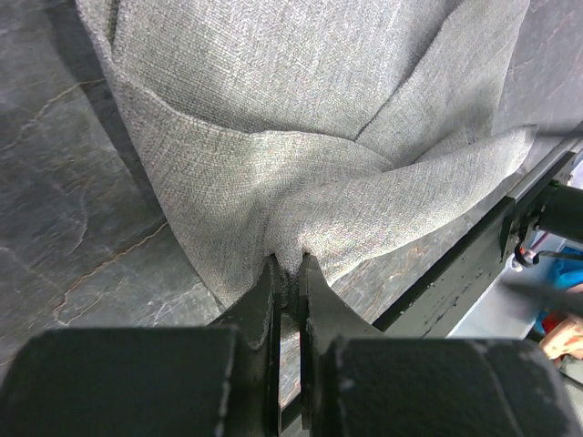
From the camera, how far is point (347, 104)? Approx. 164 millimetres.
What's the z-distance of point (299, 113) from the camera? Approx. 148 millimetres.
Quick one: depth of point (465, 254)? Approx. 352 millimetres.
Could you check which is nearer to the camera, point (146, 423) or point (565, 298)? Point (146, 423).
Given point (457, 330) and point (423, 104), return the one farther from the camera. Point (457, 330).
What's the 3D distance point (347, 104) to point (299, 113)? Approx. 29 millimetres.
